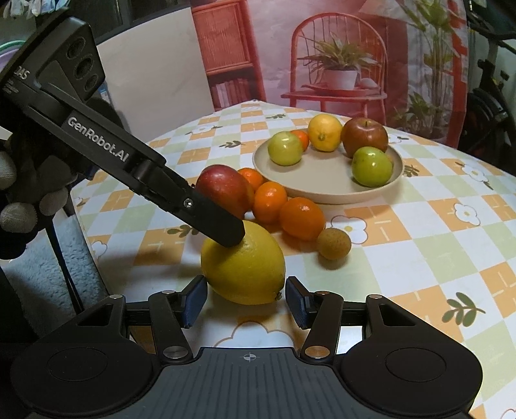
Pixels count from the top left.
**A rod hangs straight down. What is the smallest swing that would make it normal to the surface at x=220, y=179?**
About 29 degrees.

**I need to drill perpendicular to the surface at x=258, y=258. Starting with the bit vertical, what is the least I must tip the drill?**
About 40 degrees.

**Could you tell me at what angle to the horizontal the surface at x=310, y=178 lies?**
About 1 degree.

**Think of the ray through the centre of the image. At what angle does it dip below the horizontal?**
About 37 degrees.

